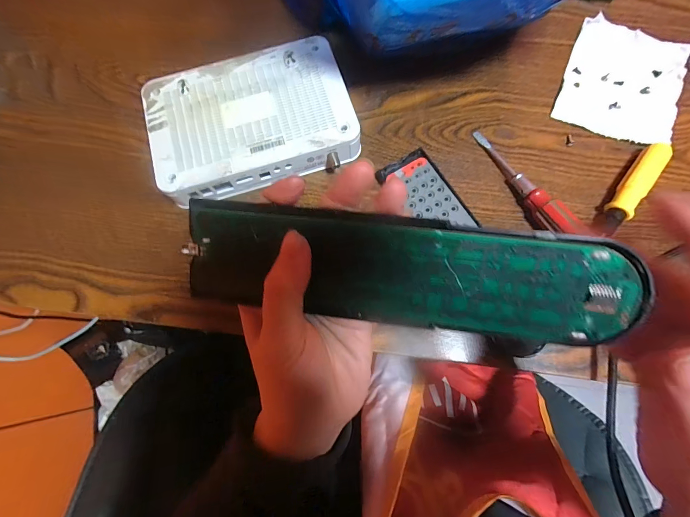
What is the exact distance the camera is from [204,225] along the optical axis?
0.503ft

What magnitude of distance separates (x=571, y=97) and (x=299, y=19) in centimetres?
28.9

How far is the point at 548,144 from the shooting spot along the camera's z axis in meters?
0.31

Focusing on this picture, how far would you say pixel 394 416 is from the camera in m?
0.26

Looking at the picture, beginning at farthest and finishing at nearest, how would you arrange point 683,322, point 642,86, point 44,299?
point 642,86
point 44,299
point 683,322

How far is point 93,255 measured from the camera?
284mm

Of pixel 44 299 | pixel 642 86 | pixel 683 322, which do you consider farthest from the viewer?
pixel 642 86

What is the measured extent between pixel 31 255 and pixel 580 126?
50.7 cm

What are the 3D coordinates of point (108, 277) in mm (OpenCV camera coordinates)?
(-204, 16, 282)

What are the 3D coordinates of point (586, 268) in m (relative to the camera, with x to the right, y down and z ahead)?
(0.092, 0.004, 0.124)

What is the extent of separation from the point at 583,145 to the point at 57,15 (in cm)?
54.4

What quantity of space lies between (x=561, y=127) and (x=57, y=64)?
1.652ft

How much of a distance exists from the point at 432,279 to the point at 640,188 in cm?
26.1

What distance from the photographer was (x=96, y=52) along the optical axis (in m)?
0.33

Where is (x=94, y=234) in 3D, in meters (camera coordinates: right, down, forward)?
(-0.219, -0.021, 0.285)

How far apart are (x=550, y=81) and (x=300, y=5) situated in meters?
0.27

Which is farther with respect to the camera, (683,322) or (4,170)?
(4,170)

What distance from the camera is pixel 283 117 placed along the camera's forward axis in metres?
0.28

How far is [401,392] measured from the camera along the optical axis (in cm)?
28.2

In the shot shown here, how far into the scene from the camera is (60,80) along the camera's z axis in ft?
1.08

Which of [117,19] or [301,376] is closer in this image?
[301,376]

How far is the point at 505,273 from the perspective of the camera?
5.20 inches

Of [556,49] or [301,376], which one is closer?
[301,376]
